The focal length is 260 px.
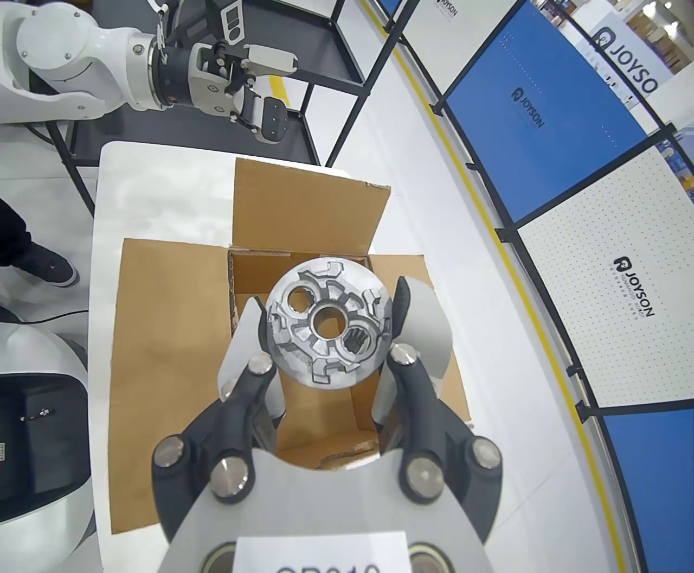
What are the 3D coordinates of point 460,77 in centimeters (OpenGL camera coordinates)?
(115.6, 201.7, -228.5)

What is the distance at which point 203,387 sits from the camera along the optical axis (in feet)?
0.95

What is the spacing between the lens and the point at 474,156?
91.37 inches

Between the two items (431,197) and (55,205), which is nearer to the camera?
(55,205)

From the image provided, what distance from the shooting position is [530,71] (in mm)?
1835

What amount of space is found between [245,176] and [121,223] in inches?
12.89

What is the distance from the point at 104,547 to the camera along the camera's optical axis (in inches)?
12.22

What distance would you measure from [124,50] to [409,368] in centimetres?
39.6

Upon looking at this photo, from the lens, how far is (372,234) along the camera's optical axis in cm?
43.8

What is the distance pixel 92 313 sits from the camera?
0.40 metres

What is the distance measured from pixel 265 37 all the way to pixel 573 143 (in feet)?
7.12

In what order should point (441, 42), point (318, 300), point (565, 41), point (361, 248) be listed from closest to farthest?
1. point (318, 300)
2. point (361, 248)
3. point (565, 41)
4. point (441, 42)

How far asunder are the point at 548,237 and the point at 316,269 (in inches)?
95.81

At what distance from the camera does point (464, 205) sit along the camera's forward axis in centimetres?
207.7

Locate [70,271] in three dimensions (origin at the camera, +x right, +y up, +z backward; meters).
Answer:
(-0.965, 0.077, -0.899)

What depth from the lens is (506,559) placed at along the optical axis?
3.741ft

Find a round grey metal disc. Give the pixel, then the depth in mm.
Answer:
[324,347], 120 mm

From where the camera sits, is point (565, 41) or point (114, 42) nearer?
point (114, 42)
